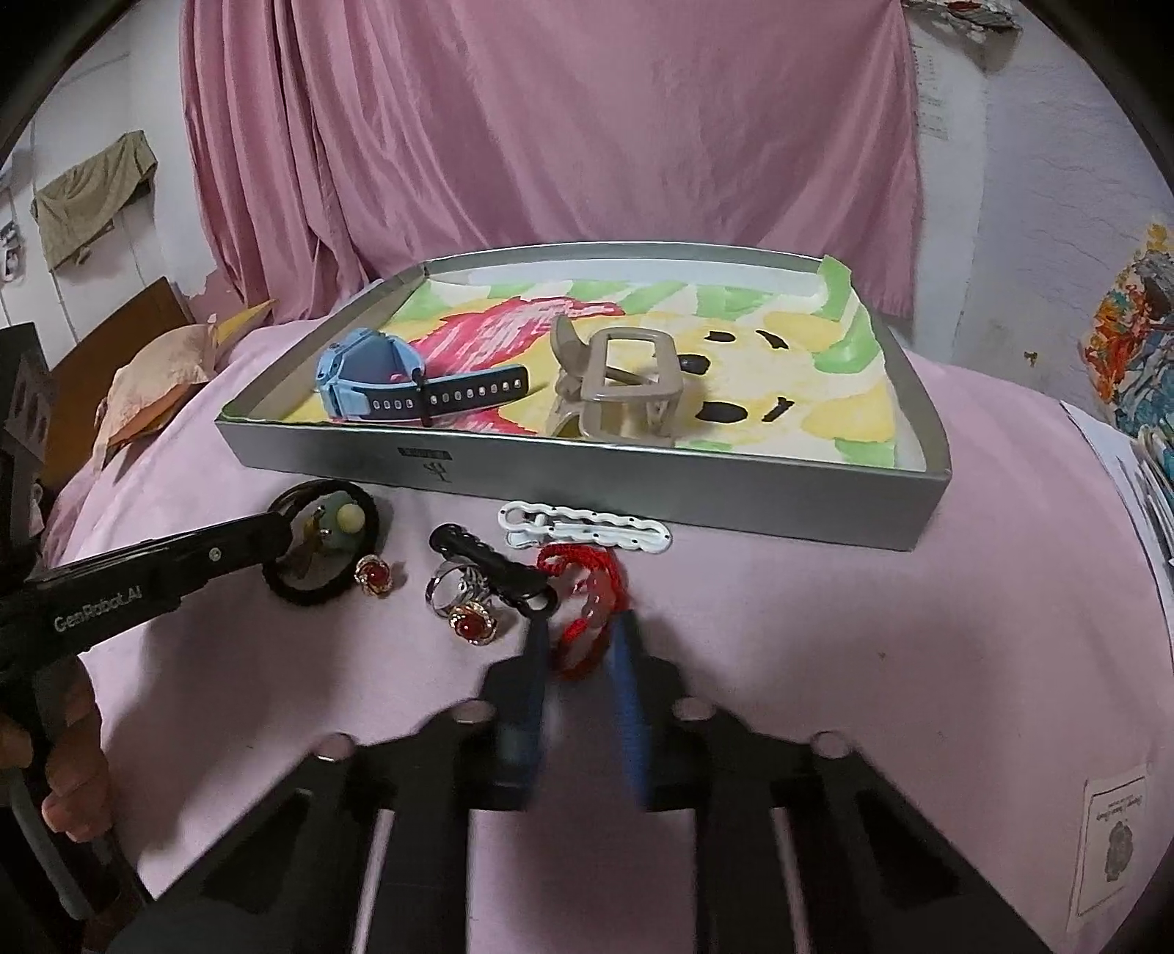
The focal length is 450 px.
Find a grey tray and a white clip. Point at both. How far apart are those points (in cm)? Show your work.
Grey tray: pixel (661, 492), depth: about 14.1 cm
White clip: pixel (588, 529), depth: about 15.1 cm
Offset in the image plane: about 2.6 cm
Depth offset = 15.1 - 14.1 = 1.0 cm
Distance = sqrt(offset in the image plane^2 + depth offset^2) = sqrt(2.6^2 + 1.0^2) = 2.8 cm
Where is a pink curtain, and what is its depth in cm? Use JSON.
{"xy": [551, 147], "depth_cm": 85.9}
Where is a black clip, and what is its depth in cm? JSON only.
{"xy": [489, 562], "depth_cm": 14.6}
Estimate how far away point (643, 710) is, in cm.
7.9
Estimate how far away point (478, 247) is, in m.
1.089
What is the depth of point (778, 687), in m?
0.110
